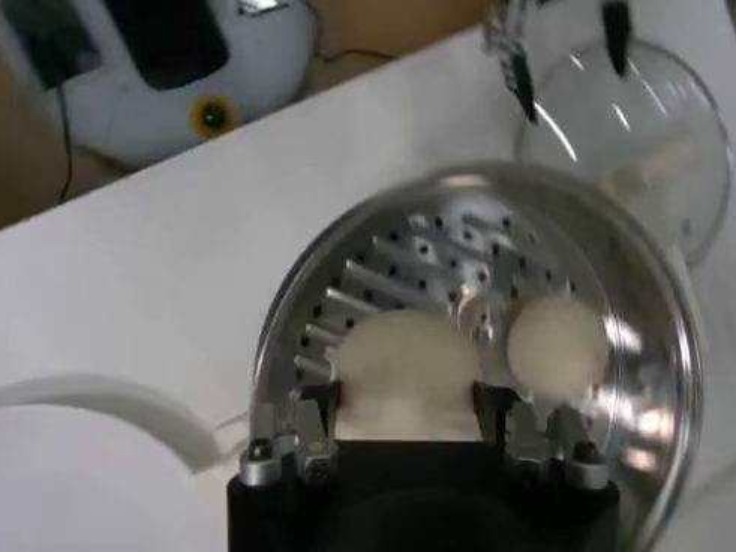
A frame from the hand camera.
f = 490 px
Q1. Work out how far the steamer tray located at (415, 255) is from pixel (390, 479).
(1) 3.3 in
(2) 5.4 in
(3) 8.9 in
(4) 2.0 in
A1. 3

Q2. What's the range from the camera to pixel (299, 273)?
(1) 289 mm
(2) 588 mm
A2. 1

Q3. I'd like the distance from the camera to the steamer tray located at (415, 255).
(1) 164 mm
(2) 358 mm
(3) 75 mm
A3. 2

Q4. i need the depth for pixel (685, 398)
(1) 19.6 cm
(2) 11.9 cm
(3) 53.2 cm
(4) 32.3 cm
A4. 4

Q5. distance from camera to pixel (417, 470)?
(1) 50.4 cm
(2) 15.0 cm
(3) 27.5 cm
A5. 2

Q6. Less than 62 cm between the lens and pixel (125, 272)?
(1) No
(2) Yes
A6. 2

